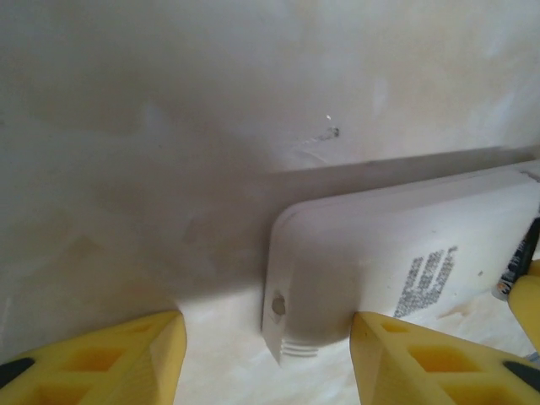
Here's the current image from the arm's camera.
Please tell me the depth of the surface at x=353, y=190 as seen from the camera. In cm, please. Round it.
10 cm
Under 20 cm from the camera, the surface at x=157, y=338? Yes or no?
yes
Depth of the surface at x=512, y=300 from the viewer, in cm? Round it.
13 cm
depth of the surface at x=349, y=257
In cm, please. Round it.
8 cm
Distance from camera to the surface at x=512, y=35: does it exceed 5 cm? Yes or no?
yes
